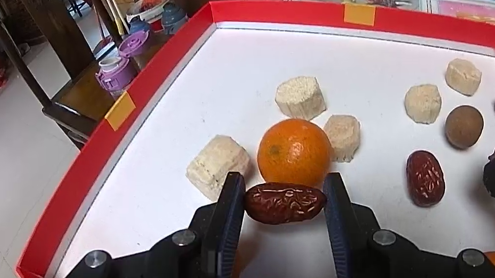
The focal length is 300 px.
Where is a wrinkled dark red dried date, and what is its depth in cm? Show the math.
Pixel: (271, 203)
Edges: (284, 183), (284, 222)
Apparent size = 222 - 183 = 39 px
Physical size ≈ 1.4 cm
Depth = focal length · physical size / apparent size = 300 · 1.4 / 39 = 10.8 cm
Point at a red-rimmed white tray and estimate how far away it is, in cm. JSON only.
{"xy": [125, 194], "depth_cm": 15.1}
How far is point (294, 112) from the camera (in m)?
0.167
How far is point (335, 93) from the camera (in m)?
0.187
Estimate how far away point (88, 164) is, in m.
0.148
